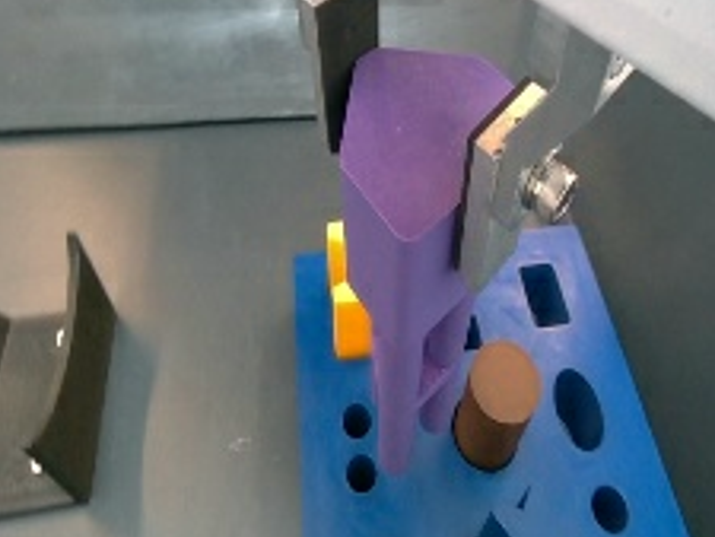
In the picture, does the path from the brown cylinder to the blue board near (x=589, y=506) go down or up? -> down
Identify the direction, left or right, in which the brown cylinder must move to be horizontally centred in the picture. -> left
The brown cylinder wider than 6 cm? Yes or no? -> no
